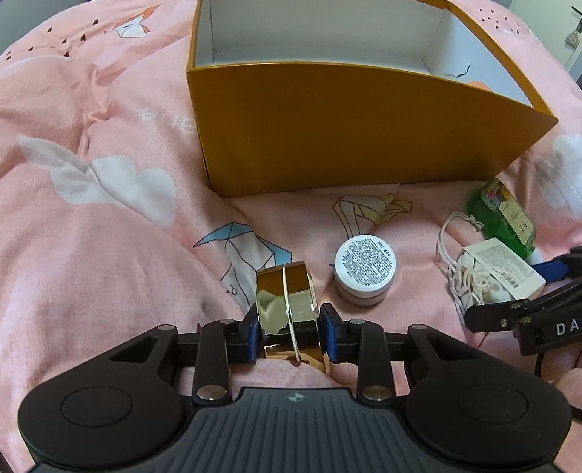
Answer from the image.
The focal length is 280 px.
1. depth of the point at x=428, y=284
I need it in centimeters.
19.1 cm
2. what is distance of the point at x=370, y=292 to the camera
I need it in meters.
0.161 m
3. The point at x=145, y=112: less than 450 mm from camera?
yes
